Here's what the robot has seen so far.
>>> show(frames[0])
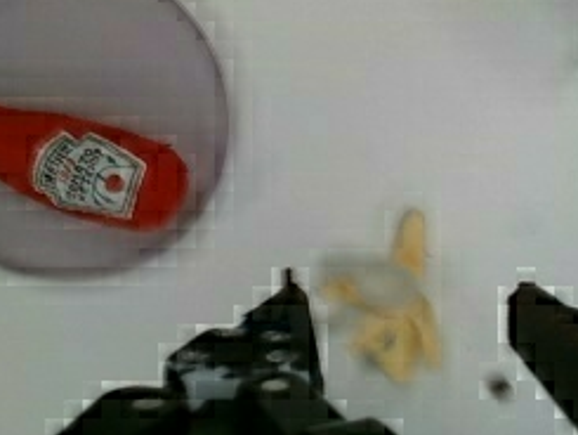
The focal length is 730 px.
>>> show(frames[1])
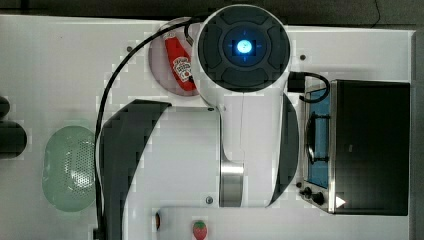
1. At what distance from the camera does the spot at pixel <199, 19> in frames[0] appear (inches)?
22.1 inches
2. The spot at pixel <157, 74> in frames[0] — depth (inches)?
21.7 inches
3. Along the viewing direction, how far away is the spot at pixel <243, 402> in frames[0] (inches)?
4.1 inches
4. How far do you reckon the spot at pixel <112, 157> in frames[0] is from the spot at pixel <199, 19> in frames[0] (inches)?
5.5 inches
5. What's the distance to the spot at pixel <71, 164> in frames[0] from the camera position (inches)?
19.5 inches
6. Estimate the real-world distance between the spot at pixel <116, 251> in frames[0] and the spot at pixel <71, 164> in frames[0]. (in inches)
3.3 inches
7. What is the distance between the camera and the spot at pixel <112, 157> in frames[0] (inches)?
19.5 inches
